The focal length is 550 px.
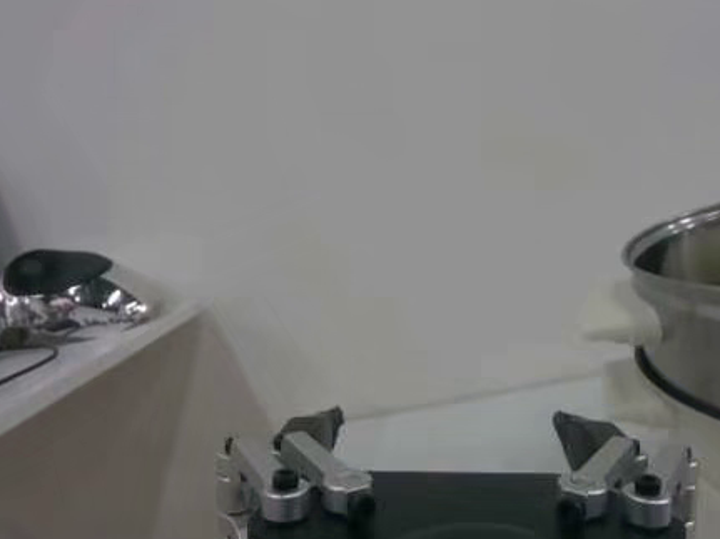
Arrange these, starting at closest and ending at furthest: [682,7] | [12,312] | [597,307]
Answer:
[597,307]
[682,7]
[12,312]

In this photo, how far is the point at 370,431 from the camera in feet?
2.319

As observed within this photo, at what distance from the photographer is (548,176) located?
0.644 m

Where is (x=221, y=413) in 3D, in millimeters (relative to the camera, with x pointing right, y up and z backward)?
(-191, -201, -793)

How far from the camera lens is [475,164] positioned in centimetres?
65.9

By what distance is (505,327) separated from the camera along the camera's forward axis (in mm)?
690

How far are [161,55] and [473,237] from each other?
1.449ft

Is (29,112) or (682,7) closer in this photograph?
(682,7)

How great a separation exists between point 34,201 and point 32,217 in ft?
0.074

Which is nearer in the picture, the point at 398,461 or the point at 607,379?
the point at 607,379

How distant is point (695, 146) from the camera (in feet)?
1.968

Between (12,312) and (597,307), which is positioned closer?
(597,307)

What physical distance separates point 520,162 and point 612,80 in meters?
0.138

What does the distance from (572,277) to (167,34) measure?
57.6 centimetres

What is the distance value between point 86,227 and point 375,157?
0.395 meters

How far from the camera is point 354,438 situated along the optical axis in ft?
2.307

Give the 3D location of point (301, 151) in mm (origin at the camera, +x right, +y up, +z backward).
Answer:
(-70, 146, -697)

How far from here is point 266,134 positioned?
702mm

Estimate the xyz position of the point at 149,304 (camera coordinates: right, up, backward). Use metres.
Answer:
(-0.255, -0.044, -0.709)

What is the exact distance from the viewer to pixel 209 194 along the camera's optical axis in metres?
0.730

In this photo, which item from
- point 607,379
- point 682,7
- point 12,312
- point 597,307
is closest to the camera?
point 597,307

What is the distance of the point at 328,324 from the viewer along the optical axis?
736 mm

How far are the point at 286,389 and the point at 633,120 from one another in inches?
22.06
